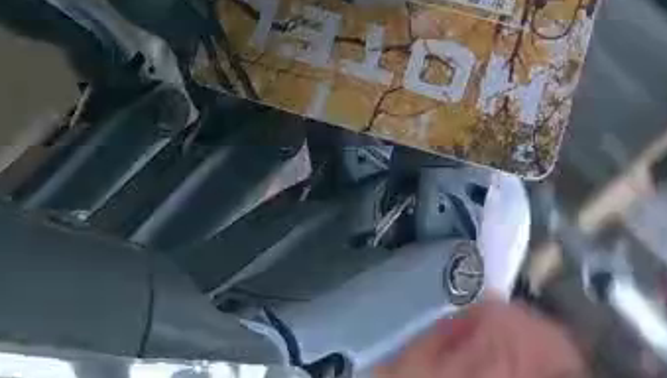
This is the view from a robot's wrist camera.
Q: Camera-to-spot at x=662, y=298 range (metres)?
A: approx. 2.94 metres
Q: The spot at x=666, y=152 — depth (metres)?
A: approx. 2.74 metres
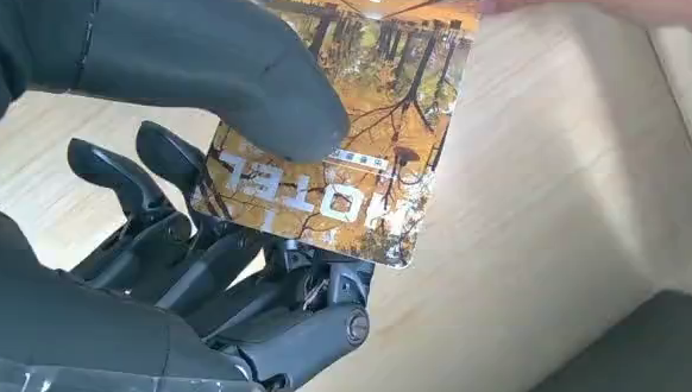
Q: Camera-to-spot at x=343, y=35 range (metres)?
A: approx. 0.13 metres
Q: The spot at x=417, y=194 — depth (metres)?
A: approx. 0.12 metres
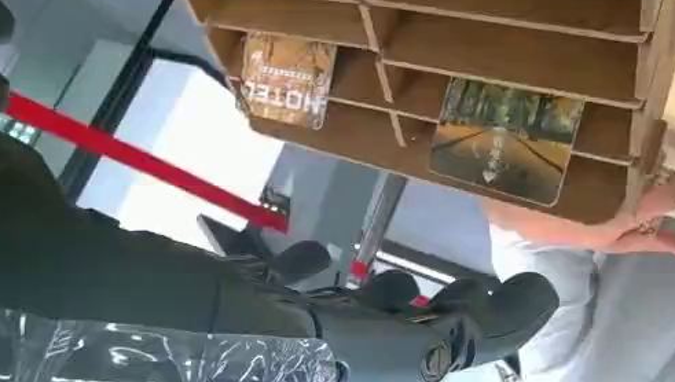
Q: Camera-to-spot at x=314, y=39 range (metres)?
A: approx. 0.25 metres
Q: The spot at x=359, y=87 — depth (metres)?
A: approx. 0.26 metres
